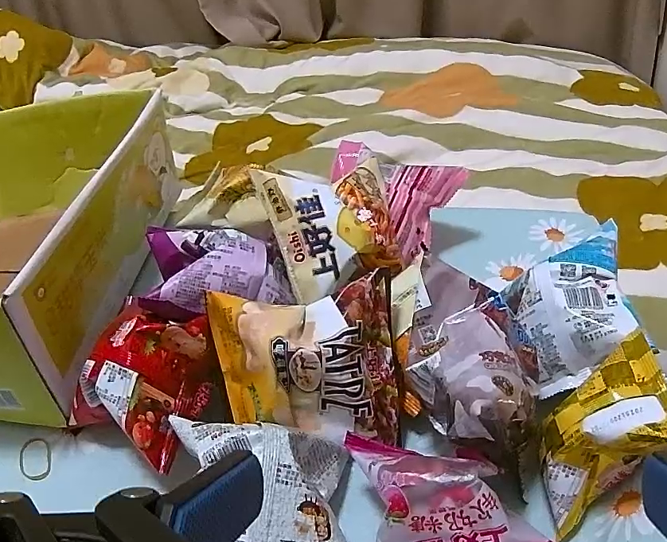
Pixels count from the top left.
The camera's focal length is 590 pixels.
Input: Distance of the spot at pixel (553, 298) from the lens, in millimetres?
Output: approximately 354 mm
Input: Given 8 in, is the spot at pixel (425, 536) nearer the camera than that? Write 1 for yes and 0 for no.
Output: 0
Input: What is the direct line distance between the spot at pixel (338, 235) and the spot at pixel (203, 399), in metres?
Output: approximately 0.137 m
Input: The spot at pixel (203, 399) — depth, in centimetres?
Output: approximately 36.5 cm
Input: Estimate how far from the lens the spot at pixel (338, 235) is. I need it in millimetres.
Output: approximately 391 mm
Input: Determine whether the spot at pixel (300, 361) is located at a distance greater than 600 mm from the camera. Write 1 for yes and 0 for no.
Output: 0
